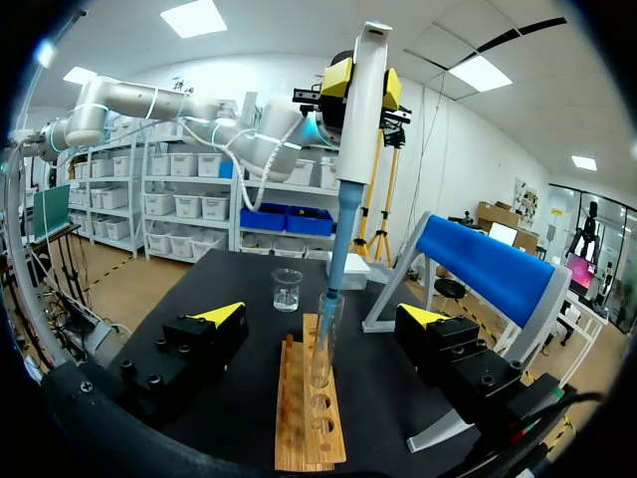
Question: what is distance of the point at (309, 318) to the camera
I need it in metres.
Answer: 0.31 m

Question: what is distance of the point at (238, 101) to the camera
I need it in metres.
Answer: 1.98 m

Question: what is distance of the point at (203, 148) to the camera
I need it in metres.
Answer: 2.02 m

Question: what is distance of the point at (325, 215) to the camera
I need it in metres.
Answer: 2.20 m

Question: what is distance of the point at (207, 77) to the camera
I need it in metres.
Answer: 1.82 m

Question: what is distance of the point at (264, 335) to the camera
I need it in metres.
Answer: 0.36 m

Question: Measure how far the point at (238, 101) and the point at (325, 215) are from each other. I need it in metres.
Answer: 1.73 m

